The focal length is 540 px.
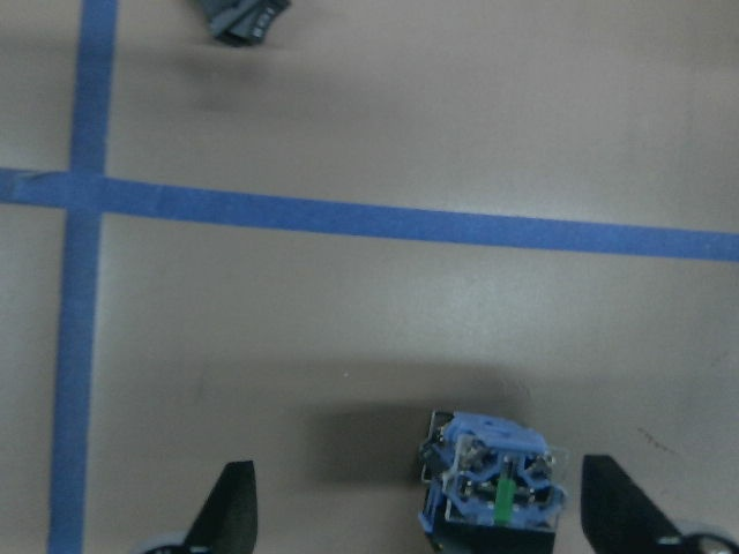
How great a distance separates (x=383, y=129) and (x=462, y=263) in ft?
0.16

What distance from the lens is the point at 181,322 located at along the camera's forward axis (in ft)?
0.53

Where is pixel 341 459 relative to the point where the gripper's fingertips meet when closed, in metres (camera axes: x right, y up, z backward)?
(-0.022, 0.000, -0.010)

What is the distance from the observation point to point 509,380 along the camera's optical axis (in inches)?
6.97

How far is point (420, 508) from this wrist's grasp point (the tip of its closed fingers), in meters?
0.02

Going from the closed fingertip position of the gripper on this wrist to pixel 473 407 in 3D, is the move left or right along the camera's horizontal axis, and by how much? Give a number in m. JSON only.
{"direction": "right", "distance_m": 0.021}

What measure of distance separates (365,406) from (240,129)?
94 millimetres

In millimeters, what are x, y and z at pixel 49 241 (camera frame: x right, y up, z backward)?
(-93, 11, -154)

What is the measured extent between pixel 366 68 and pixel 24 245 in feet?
0.37

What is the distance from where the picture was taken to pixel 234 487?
0.13 metres

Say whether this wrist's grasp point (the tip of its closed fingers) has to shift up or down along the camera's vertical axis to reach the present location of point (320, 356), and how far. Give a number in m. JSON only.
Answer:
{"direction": "up", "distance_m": 0.033}

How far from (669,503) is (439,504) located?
94 millimetres

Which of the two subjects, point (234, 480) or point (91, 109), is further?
point (91, 109)

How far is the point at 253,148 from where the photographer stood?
16.1cm

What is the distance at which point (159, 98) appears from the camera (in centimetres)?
15.6

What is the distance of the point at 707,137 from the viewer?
0.18 meters

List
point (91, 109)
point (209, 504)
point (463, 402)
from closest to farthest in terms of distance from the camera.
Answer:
point (209, 504)
point (91, 109)
point (463, 402)

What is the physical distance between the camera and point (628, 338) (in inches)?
7.18

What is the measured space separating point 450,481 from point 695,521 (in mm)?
107

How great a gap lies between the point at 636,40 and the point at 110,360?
7.70 inches

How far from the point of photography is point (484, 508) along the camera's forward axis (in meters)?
0.15

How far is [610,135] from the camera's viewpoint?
0.18m

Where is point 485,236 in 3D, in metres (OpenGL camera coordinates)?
(0.036, 0.014, -0.173)

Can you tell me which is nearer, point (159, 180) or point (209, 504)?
point (209, 504)

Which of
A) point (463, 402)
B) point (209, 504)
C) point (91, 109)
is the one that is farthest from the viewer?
point (463, 402)

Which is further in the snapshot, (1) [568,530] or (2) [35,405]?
(1) [568,530]

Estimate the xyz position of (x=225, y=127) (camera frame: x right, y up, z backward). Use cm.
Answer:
(-4.4, 4.5, -15.9)
